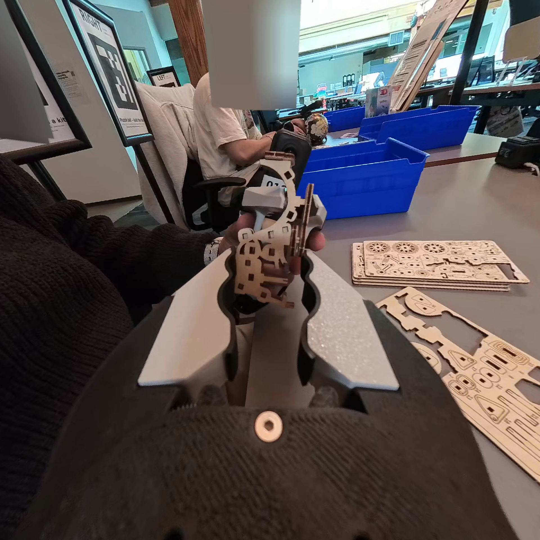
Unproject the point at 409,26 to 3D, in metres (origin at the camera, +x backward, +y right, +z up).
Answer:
(-4.384, 2.702, 4.710)

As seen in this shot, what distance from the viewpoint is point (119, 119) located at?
62.2 centimetres

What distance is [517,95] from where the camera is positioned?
1.793 m

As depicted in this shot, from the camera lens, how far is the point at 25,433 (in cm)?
12.5

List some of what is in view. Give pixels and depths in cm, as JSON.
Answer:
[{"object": "model", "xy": [257, 263], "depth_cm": 13.5}, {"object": "loose sheet", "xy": [467, 365], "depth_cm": 19.7}, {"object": "grey table", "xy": [438, 210], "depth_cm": 42.8}, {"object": "person", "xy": [222, 131], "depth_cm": 91.1}]

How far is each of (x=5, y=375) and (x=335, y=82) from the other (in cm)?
649.5

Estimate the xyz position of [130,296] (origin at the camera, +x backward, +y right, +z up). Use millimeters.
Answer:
(-314, -193, -37)

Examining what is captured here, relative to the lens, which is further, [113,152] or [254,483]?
[113,152]

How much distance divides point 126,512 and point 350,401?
0.179 ft

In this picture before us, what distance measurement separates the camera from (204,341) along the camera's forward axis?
7.4 centimetres

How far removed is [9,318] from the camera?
0.122 metres

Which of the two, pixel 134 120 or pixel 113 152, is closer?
pixel 134 120

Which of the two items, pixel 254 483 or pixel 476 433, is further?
pixel 476 433

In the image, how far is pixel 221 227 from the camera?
1.132 meters

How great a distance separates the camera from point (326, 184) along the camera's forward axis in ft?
1.361

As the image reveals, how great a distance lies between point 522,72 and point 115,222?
470.9cm

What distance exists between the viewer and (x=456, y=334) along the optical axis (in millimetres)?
223

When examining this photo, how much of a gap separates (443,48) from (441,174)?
6360 millimetres
